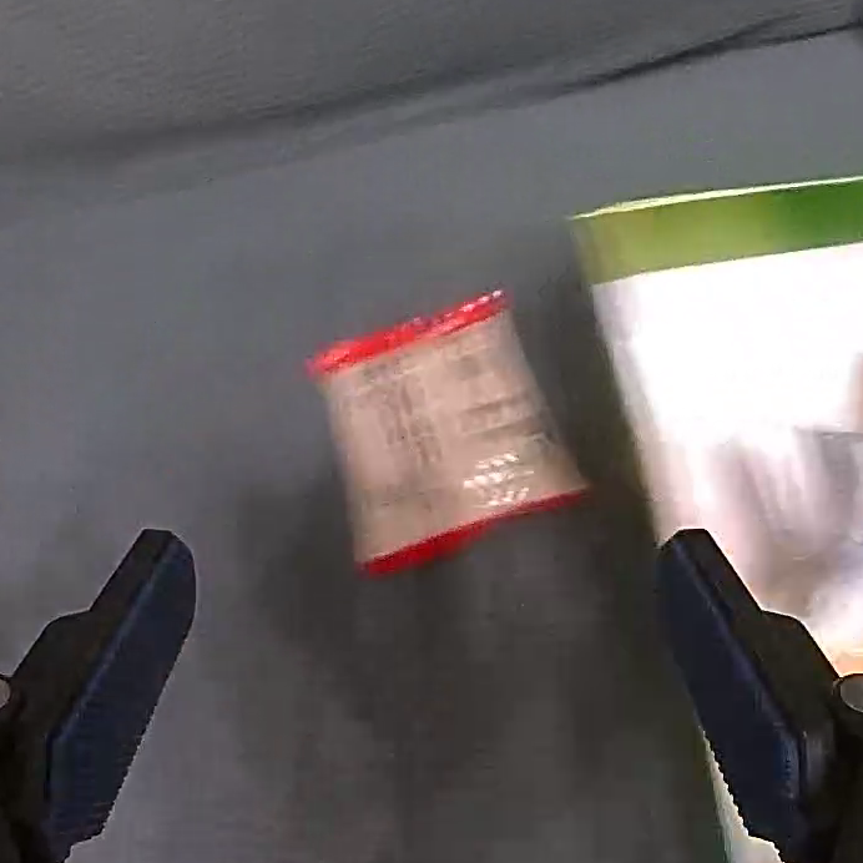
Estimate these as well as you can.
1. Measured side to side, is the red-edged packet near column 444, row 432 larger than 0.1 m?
Nope
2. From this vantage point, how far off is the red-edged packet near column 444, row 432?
26.4 cm from the camera.
